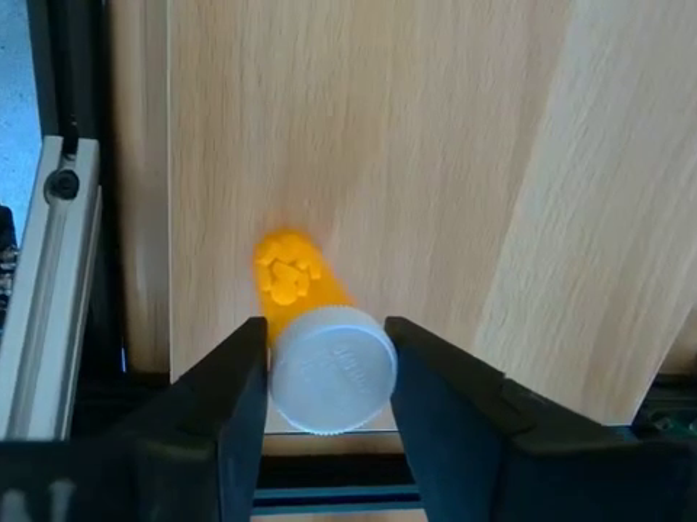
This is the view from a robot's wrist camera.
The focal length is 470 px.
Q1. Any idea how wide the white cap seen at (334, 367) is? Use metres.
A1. Around 0.024 metres across.

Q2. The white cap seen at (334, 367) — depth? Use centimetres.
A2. Around 9.0 centimetres.

